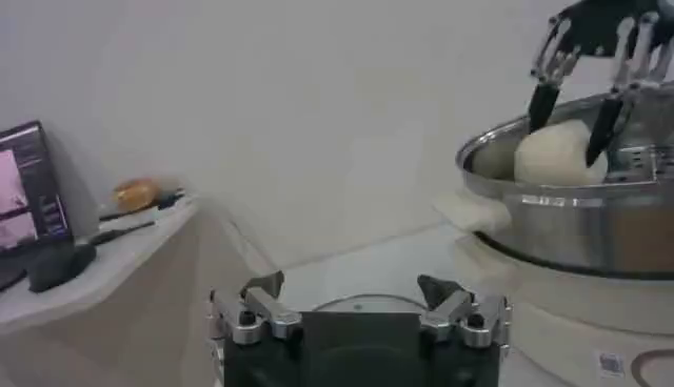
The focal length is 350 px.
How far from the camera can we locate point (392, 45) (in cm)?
62.7

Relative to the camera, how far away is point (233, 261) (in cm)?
76.4

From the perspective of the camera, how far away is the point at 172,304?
795mm

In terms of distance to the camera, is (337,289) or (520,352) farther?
(337,289)

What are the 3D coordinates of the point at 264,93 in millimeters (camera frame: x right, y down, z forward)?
(-140, -201, 664)

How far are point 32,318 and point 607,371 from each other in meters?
0.605

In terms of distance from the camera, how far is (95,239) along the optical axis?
634mm

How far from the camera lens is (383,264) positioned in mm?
659

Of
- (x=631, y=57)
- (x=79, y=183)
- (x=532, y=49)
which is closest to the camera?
(x=631, y=57)

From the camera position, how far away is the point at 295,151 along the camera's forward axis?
0.692 m

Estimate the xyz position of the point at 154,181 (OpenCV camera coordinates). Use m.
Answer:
(-0.362, -0.033, 0.682)

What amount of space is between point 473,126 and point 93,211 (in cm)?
81.1

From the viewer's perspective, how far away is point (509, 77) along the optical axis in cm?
63.3

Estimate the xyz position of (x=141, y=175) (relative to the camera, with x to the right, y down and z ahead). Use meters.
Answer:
(-0.410, -0.048, 0.721)

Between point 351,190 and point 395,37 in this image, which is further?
point 351,190

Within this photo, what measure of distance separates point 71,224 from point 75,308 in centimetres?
38.3

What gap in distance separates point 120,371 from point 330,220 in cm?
65.5

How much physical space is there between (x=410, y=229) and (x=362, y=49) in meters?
0.365

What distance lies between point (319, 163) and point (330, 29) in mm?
246

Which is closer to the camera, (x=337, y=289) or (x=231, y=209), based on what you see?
(x=337, y=289)

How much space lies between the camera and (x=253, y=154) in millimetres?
697

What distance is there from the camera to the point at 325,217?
2.386ft

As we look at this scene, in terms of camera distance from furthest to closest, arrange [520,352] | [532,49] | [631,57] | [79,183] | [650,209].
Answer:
[79,183], [532,49], [520,352], [631,57], [650,209]
